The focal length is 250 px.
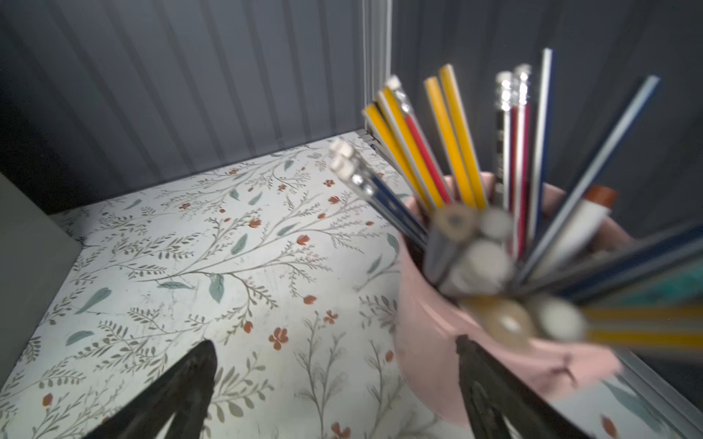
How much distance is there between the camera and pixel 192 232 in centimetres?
31.7

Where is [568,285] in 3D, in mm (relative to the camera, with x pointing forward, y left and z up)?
(96, -90, -26)

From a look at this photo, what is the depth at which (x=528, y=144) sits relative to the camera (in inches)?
3.89

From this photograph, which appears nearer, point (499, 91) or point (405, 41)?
point (499, 91)

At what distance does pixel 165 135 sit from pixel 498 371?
1.677 ft

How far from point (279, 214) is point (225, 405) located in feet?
0.64

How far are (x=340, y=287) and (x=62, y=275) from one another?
1.042 feet

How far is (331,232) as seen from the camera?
290 mm

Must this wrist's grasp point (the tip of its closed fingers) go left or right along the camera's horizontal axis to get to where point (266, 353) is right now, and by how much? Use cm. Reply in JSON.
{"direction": "left", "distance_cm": 5.8}

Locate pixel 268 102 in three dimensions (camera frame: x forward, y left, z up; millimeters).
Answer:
(440, 126, 187)

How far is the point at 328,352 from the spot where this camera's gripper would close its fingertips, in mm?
113

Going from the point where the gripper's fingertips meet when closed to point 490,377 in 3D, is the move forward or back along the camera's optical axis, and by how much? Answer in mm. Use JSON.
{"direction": "back", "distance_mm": 21}

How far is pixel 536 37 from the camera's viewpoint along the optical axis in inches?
8.24

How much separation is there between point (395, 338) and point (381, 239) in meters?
0.10

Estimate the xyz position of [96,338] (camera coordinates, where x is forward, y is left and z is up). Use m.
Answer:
(0.224, 0.221, -0.106)

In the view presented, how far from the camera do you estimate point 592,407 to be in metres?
0.15

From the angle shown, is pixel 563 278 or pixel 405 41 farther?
pixel 405 41

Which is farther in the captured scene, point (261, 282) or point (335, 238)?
point (335, 238)

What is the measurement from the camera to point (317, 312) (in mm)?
219

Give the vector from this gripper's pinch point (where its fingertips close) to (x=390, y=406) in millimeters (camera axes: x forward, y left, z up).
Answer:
(71, -35, -71)

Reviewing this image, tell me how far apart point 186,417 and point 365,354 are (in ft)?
0.45

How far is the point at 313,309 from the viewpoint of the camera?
222 millimetres

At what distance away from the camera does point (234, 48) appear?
0.38 m

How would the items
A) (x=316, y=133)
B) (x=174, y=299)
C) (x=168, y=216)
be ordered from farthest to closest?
(x=316, y=133), (x=168, y=216), (x=174, y=299)

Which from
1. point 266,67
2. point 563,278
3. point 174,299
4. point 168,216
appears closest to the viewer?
point 563,278

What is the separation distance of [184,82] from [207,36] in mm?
74

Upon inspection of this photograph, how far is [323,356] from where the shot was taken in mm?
192
